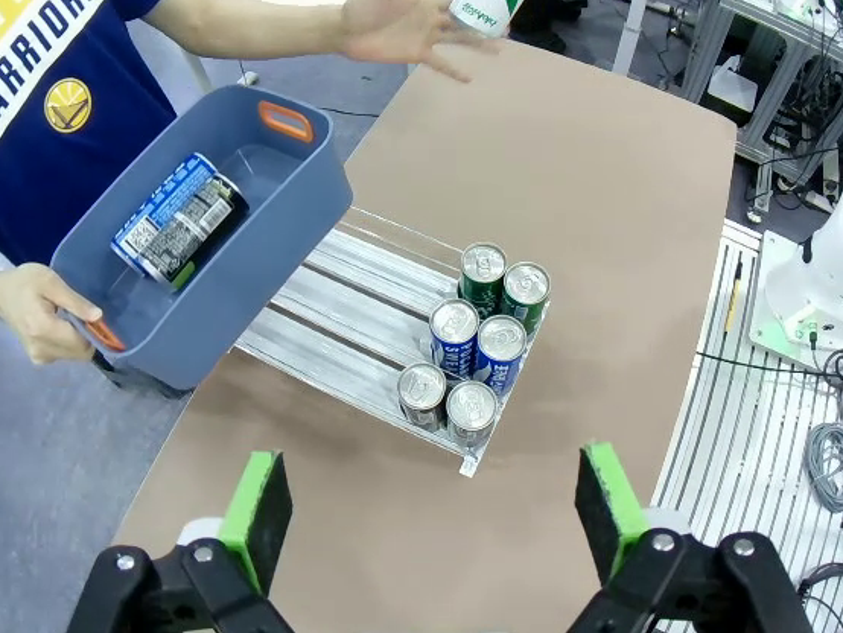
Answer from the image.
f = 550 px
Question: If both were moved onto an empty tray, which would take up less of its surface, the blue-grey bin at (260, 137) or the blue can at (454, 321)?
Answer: The blue can

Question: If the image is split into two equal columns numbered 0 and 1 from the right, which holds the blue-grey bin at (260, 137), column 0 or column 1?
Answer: Column 1

